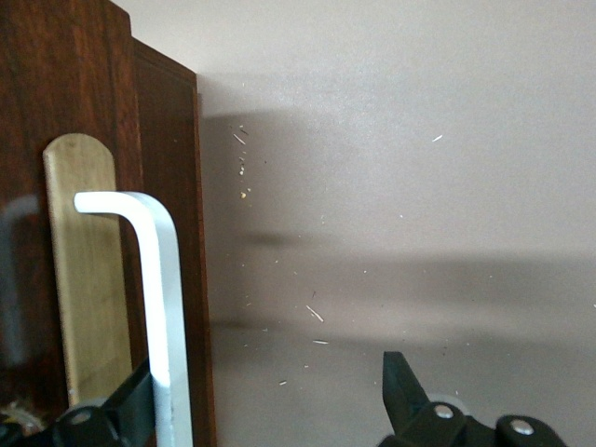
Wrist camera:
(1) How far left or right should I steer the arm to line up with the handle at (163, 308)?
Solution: 3.6 centimeters to the left
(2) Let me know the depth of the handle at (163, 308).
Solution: 12.1 centimeters
